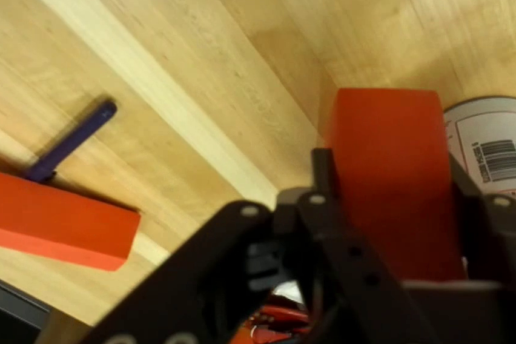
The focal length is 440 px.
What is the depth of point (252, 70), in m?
0.236
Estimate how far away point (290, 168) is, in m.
0.289
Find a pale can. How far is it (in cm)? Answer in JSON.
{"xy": [512, 151], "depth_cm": 21.0}
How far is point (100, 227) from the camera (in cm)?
30.7
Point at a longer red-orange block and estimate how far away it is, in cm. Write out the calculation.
Position in the image: (25, 209)
Endpoints: (10, 248), (29, 181)
Apparent size = √((29 − 10)² + (248 − 181)²) = 70 px
True size ≈ 4.6 cm
Depth = focal length × true size ÷ apparent size = 440 × 4.6 ÷ 70 = 28.9 cm
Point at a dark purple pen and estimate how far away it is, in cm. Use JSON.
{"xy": [73, 140], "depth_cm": 27.5}
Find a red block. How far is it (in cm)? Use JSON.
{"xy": [401, 209], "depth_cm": 13.9}
